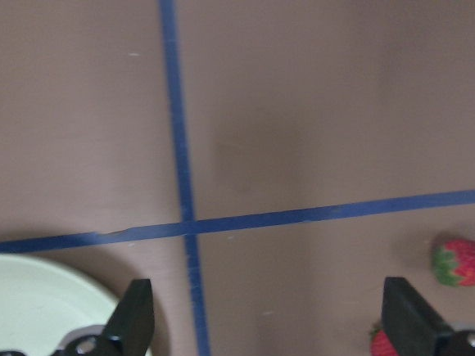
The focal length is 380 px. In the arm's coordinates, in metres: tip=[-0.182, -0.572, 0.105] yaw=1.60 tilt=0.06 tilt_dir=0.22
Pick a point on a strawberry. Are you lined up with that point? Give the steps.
Strawberry: pixel (460, 258)
Going straight down, the gripper lands at: (257, 212)
Gap right in the image ≈ 0.128 m
Gap up in the image ≈ -0.027 m
Image right, in the arm's axes = (cos(yaw), sin(yaw)) = (cos(1.60), sin(1.60)) = (-0.029, 1.000)
Image up, in the arm's axes = (-sin(yaw), cos(yaw)) = (-1.000, -0.029)
Move = gap right × image right + gap up × image up = 0.128 × (-0.029, 1.000) + (-0.027) × (-1.000, -0.029) = (0.023, 0.129) m
Target = tip + move = (-0.182, -0.572) + (0.023, 0.129) = (-0.159, -0.443) m
Distance to move = √(0.023² + 0.129²) = 0.131 m
Lined up (within 0.02 m)? 0.131 ≥ 0.02, so no
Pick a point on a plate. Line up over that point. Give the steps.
Plate: pixel (29, 300)
Going straight down, the gripper lands at: (257, 212)
Gap right in the image ≈ -0.161 m
Gap up in the image ≈ -0.059 m
Image right, in the arm's axes = (cos(yaw), sin(yaw)) = (cos(1.60), sin(1.60)) = (-0.029, 1.000)
Image up, in the arm's axes = (-sin(yaw), cos(yaw)) = (-1.000, -0.029)
Move = gap right × image right + gap up × image up = -0.161 × (-0.029, 1.000) + (-0.059) × (-1.000, -0.029) = (0.064, -0.159) m
Target = tip + move = (-0.182, -0.572) + (0.064, -0.159) = (-0.118, -0.731) m
Distance to move = √(0.064² + (-0.159)²) = 0.171 m
Lined up before the move (within 0.02 m)? 0.171 ≥ 0.02, so no
